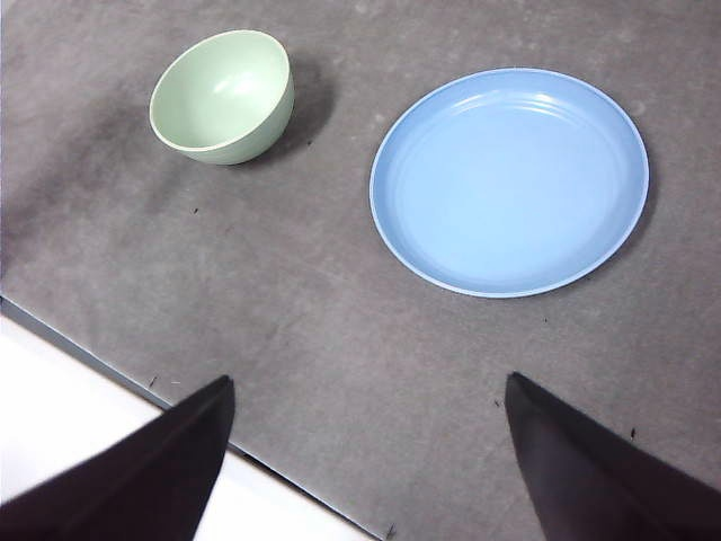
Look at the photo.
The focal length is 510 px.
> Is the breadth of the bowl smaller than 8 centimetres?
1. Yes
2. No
2
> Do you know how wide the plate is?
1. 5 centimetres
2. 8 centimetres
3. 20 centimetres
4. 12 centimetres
3
